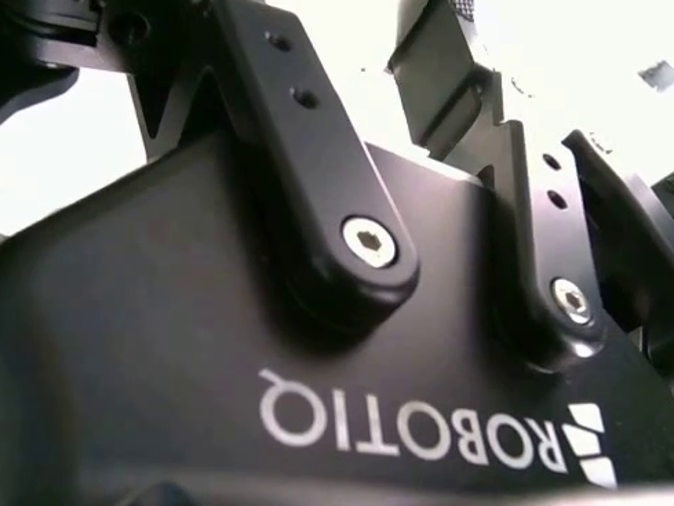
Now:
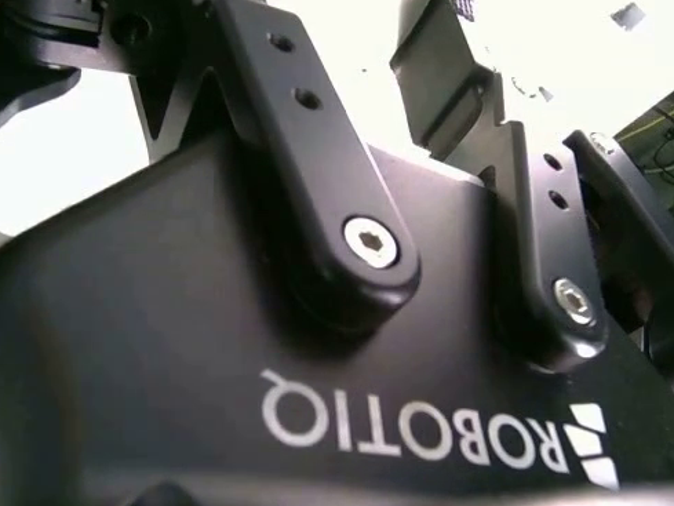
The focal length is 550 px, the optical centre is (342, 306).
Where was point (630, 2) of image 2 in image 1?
[662, 59]
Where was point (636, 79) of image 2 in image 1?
[665, 140]
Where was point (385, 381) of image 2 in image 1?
moved
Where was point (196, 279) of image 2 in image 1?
moved
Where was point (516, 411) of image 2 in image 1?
on the gripper
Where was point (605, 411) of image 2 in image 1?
on the gripper
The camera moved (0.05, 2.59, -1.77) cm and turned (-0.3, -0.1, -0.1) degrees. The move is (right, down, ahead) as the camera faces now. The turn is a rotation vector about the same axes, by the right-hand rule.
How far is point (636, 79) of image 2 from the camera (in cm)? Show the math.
Same point in image 1: (665, 140)
Lens distortion: small
Corrected for the turn = (665, 140) rotated by (0.3, 0.1, 0.1) degrees = (667, 137)
Disparity in y = 137 - 79 = 58 px
Pixels from centre = 137 - 306 = -169 px
Depth = (focal length * move down - pixels from centre * move ahead) / disparity = (550 * 2.59 - (-169) * (-1.77)) / 58 = (1424.5 - 299.13) / 58 = 1125.37 / 58 = 19.4 cm
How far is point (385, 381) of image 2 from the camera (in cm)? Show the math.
Same point in image 1: it moved, so can't triangulate
Depth ≈ 7.2 cm
